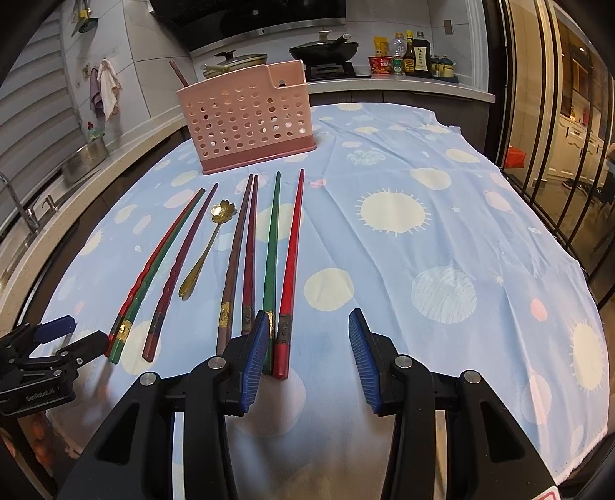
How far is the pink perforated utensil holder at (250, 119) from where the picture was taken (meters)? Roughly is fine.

0.28 meters

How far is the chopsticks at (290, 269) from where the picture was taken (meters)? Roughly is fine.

0.17 meters

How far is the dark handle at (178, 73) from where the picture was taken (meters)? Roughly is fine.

0.25 meters

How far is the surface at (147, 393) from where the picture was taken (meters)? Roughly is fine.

0.06 meters

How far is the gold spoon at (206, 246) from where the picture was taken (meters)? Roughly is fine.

0.21 meters

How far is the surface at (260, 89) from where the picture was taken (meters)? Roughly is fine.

0.25 meters

